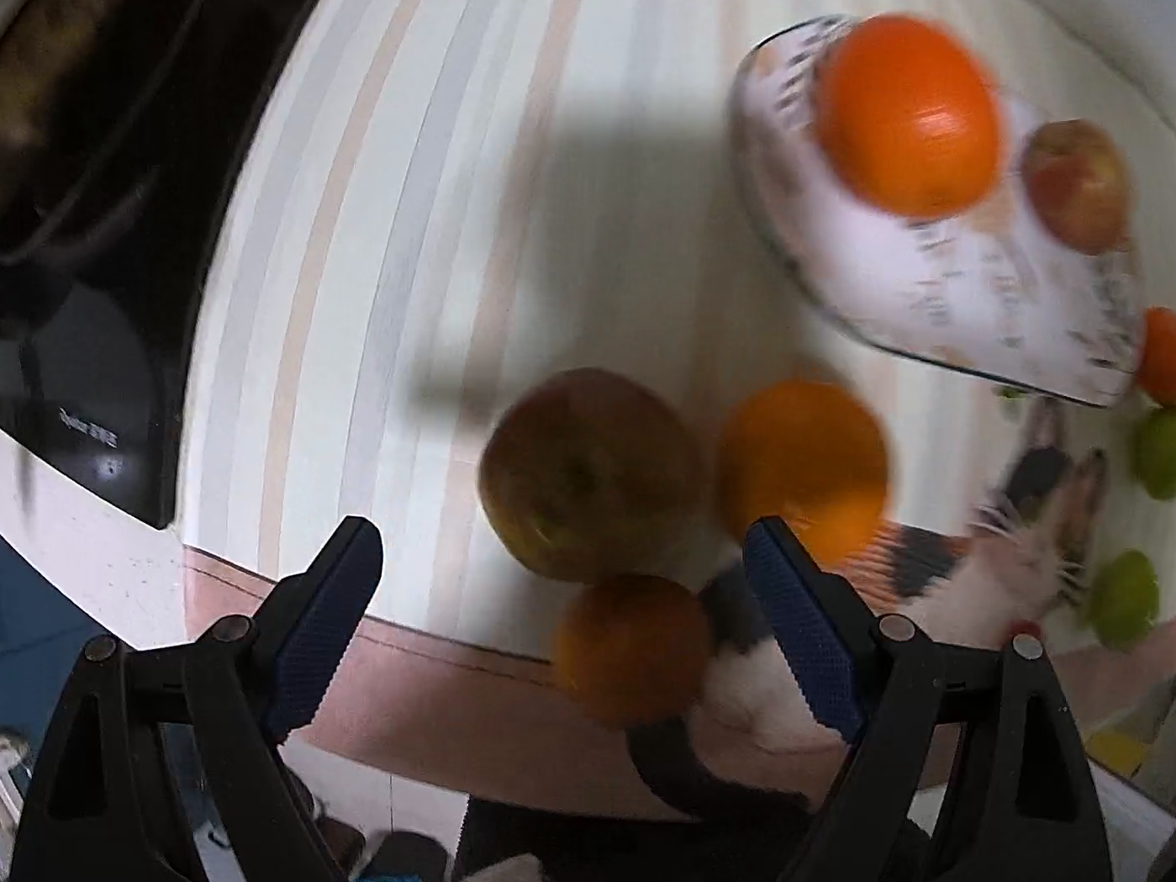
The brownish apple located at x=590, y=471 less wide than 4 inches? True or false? true
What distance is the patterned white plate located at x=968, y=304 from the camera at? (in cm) About 17.5 centimetres.
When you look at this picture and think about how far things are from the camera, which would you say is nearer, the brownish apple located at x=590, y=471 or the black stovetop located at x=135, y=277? It's the brownish apple.
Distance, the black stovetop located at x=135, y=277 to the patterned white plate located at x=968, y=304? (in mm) Estimated: 414 millimetres.
